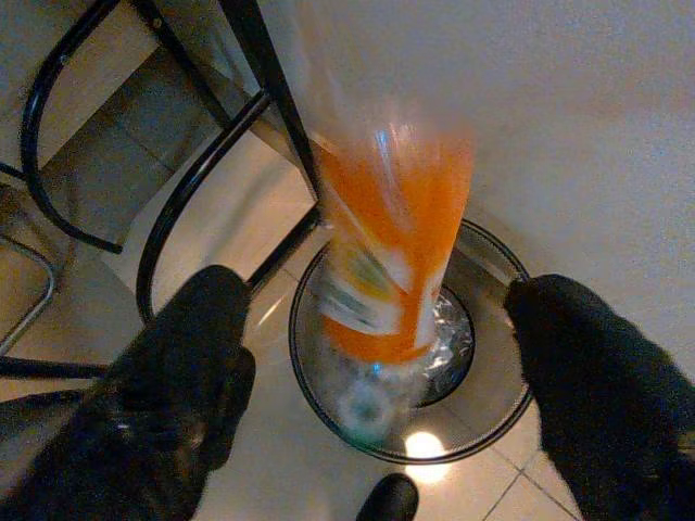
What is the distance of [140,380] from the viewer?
6.4cm

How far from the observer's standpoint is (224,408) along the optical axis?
0.233ft

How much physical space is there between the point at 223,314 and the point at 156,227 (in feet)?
1.236

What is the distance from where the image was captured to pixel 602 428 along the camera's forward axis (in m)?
0.067

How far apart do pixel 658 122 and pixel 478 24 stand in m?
0.105

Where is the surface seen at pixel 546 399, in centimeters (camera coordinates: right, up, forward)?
(3.7, -2.7, 8.3)

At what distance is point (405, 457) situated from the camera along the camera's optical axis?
16.20 inches

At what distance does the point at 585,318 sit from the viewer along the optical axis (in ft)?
0.251

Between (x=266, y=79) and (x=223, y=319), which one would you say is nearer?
(x=223, y=319)

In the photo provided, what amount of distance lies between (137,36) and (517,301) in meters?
0.572

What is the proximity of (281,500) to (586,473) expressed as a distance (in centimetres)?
63.4

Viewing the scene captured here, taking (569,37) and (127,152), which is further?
(127,152)

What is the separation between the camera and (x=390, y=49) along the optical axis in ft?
1.038

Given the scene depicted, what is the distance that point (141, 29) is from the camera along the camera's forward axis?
517mm

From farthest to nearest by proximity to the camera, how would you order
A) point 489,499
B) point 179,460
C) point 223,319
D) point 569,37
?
point 489,499, point 569,37, point 223,319, point 179,460

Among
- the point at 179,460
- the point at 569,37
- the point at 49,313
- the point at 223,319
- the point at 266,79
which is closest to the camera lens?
the point at 179,460

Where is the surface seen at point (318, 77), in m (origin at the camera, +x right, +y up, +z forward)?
(-0.028, 0.172, 0.421)

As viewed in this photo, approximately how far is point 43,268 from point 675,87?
0.896 metres

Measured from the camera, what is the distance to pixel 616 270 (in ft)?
1.134

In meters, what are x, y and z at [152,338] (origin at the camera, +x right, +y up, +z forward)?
(-0.031, -0.013, 0.071)

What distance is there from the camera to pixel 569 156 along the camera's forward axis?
0.280m

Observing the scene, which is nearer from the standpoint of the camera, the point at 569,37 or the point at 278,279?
the point at 569,37

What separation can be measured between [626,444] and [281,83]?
39.4 cm
